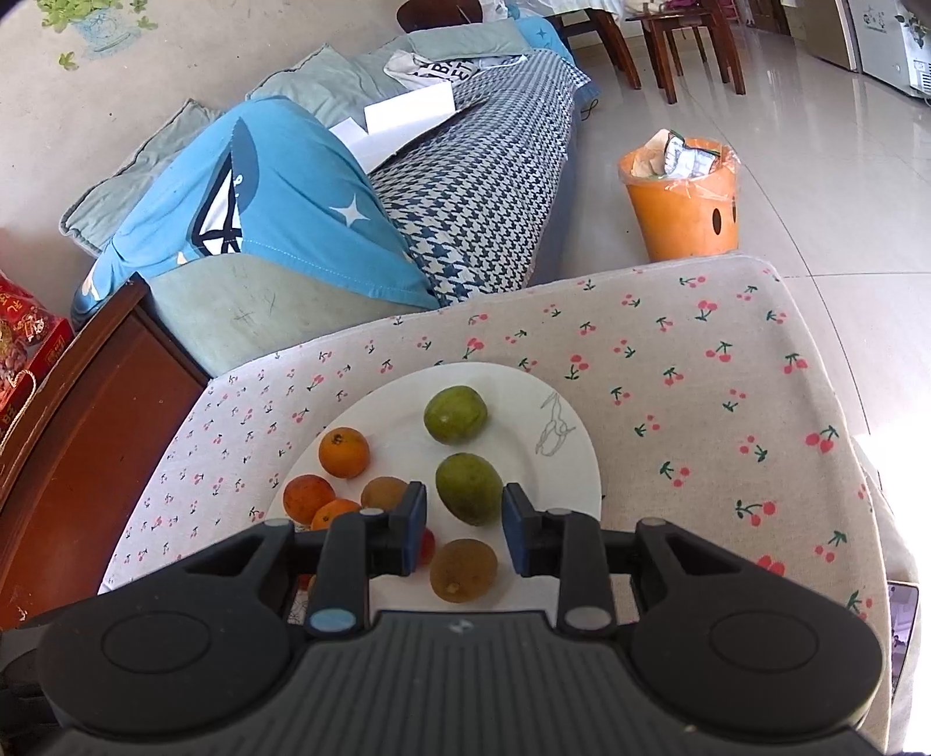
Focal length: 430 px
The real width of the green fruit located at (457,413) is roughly 3 cm.
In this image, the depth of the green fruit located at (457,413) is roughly 22 cm.
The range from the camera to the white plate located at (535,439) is 21 cm.
